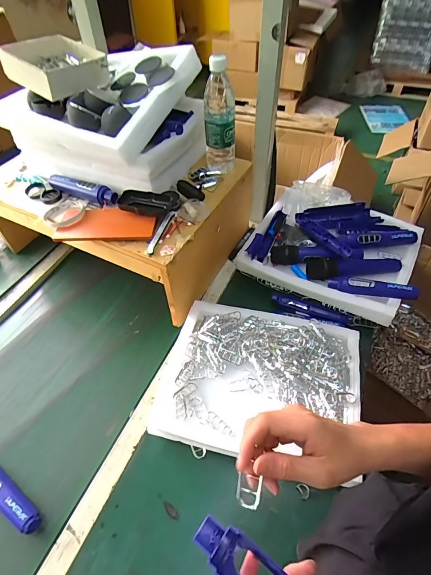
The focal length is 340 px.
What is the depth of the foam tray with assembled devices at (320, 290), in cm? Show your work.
Endpoints: (257, 227), (408, 283)
Actual size ≈ 38.2 cm
Apparent size = √((408 - 257)² + (283 - 227)²) = 161 px
Distance = focal length × actual size / apparent size = 340 × 38.2 / 161 = 80.7 cm
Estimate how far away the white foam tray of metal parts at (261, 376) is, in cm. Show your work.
Endpoints: (153, 403), (361, 403)
Actual size ≈ 39.1 cm
Apparent size = 361 - 153 = 208 px
Distance = focal length × actual size / apparent size = 340 × 39.1 / 208 = 63.9 cm
